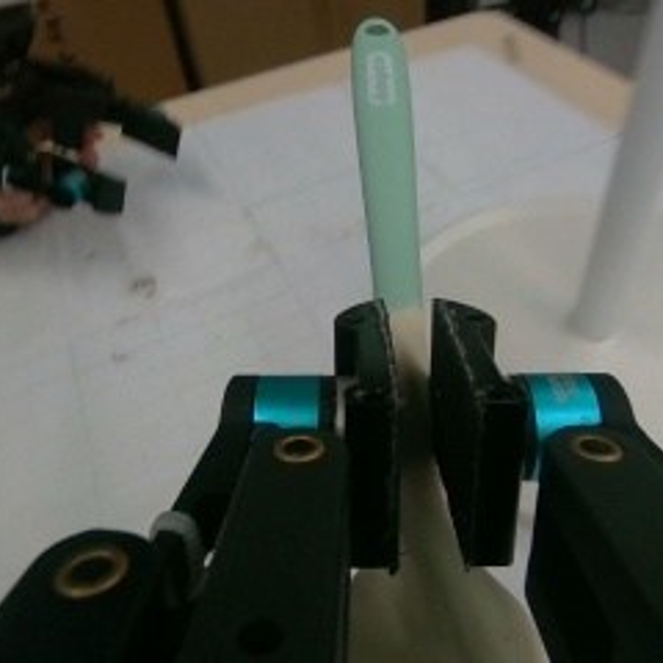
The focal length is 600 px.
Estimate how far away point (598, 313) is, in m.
0.272
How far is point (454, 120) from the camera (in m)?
0.457
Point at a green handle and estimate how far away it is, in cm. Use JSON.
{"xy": [388, 153], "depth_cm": 12.1}
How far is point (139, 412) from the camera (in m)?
0.293
